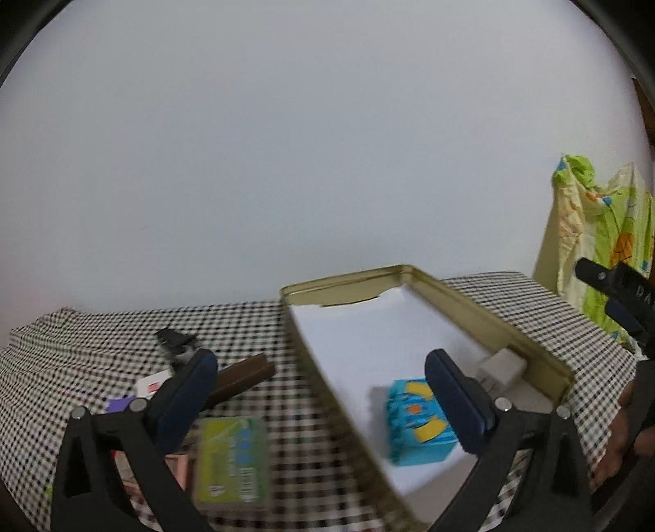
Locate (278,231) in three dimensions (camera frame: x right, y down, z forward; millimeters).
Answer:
(-58, -68, 348)

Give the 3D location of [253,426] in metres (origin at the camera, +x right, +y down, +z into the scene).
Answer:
(-0.048, 0.106, 0.153)

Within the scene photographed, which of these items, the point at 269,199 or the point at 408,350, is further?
the point at 269,199

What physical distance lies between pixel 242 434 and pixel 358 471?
0.084 metres

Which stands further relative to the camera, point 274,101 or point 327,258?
point 327,258

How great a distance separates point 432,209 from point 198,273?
383mm

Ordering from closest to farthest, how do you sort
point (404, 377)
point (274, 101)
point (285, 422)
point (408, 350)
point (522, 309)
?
point (285, 422)
point (404, 377)
point (408, 350)
point (274, 101)
point (522, 309)

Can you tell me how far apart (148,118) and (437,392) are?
44.7 centimetres

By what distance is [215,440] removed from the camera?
0.138 metres

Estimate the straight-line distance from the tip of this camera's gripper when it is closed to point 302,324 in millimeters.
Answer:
163

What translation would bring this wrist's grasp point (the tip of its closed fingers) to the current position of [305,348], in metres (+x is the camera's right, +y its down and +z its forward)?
(-0.011, 0.022, 0.070)

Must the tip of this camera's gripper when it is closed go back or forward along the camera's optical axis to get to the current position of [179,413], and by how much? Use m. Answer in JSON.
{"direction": "back", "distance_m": 0.063}

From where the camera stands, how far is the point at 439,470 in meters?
0.123

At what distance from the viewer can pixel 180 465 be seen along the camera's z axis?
0.119 metres

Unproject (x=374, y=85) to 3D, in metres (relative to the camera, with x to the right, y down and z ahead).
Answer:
(0.078, -0.275, 0.273)

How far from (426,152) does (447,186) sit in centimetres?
6.7

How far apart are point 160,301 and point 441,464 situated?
0.433 meters

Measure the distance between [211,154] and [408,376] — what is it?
0.362m

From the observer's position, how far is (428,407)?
145mm

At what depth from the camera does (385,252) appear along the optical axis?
1.259 feet

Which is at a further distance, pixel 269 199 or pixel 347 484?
pixel 269 199

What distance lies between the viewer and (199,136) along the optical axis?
279 millimetres

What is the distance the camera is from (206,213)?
1.063 feet

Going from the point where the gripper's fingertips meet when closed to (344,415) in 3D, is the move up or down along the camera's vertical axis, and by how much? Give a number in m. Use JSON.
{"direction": "down", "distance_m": 0.046}

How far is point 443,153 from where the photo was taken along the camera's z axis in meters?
0.326

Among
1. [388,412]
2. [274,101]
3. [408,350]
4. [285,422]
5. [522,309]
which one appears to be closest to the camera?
[388,412]

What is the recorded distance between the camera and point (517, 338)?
18.6 cm
